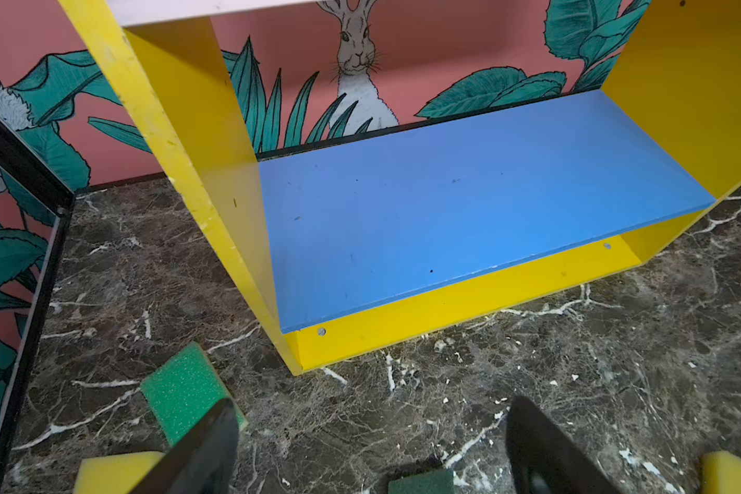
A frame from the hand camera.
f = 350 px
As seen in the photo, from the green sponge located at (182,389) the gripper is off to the right.
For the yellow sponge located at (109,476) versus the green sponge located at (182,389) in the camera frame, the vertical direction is down.
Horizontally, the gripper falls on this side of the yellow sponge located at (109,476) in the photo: right
